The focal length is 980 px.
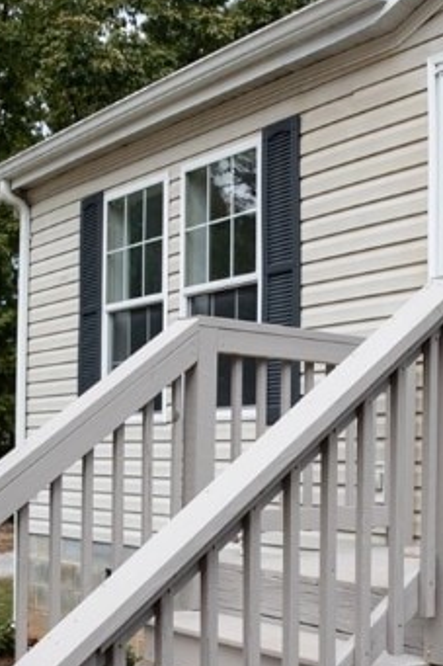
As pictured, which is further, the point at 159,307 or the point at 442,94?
the point at 159,307

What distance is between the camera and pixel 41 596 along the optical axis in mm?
7398

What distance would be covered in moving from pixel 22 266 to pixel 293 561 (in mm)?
6263

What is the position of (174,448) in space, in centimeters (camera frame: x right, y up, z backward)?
(-15, -38, -322)

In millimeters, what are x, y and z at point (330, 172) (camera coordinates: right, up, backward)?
(563, 804, -5126)

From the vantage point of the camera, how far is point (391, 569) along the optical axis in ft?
8.14

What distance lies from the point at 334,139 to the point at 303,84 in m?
0.42

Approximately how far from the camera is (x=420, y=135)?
4.59 metres

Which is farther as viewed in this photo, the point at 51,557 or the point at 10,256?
the point at 10,256

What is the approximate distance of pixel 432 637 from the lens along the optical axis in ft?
8.34

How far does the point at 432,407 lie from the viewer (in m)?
2.61

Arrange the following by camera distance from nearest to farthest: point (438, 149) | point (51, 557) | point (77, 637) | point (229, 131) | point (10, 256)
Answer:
point (77, 637)
point (51, 557)
point (438, 149)
point (229, 131)
point (10, 256)

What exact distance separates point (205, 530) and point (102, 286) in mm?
5058

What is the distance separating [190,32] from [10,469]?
1424cm

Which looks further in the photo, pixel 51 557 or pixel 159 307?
pixel 159 307

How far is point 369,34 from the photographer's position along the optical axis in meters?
4.85

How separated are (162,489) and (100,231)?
1861 millimetres

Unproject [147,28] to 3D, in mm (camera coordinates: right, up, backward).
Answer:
(-1142, 4749, -16436)

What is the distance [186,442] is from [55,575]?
61 cm

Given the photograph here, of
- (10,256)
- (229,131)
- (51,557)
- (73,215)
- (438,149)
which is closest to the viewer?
(51,557)

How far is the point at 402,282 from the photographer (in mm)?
4618

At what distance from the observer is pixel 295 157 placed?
537 centimetres

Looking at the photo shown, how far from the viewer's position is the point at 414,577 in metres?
2.56
